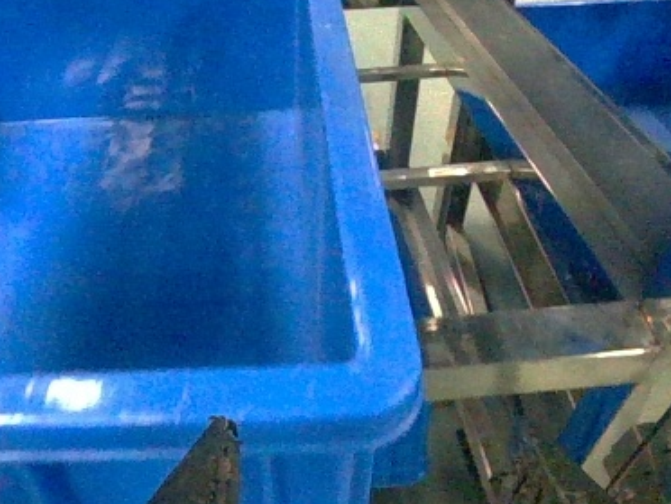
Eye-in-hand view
If I'm looking through this camera, how far away is the spot at x=365, y=409, in centimetres? -> 17.6 centimeters from the camera.
Please verify whether the lens is less than 110 centimeters from the spot at x=100, y=51. Answer yes or no. -> Yes
What is the depth separation between the spot at x=578, y=385 and the spot at x=242, y=149, the farther of the two, in centimetres? -> 14.3 centimeters farther.
What distance is the spot at x=303, y=181 from the camera at, in centimetres? -> Its depth is about 55.1 centimeters.
From where this photo was taken, how far away is the spot at x=208, y=223, in centimetres? -> Around 52.2 centimeters.
What depth would a depth sensor at the camera report for the spot at x=210, y=244, in centimetres? -> Maybe 50.3 centimeters.
